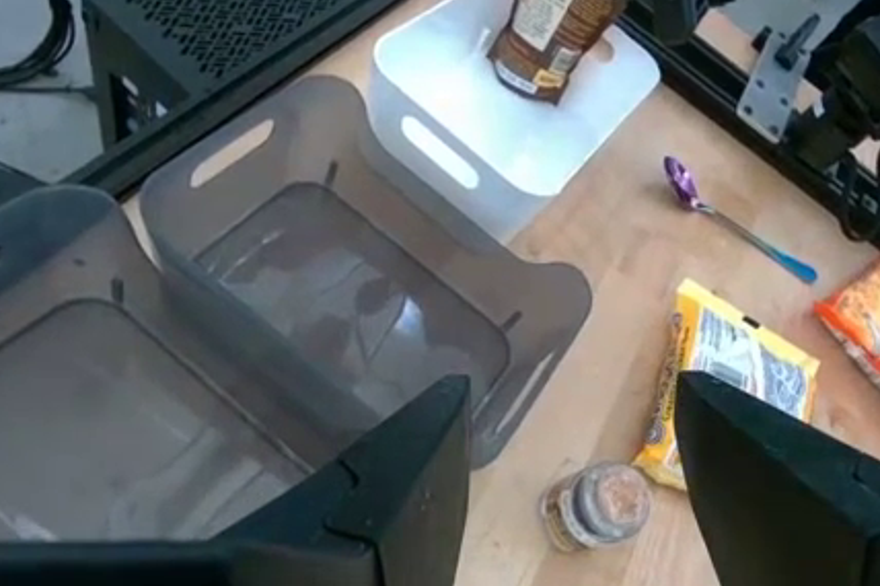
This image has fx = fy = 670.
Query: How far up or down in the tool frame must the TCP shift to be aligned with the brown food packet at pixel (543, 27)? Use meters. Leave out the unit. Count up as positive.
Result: 0.062
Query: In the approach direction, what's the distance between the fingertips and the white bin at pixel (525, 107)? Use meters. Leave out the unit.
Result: 0.443
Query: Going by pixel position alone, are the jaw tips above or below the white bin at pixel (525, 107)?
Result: below
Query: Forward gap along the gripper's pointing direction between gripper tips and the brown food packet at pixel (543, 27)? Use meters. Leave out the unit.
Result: 0.420
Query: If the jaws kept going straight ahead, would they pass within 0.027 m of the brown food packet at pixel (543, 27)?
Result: no
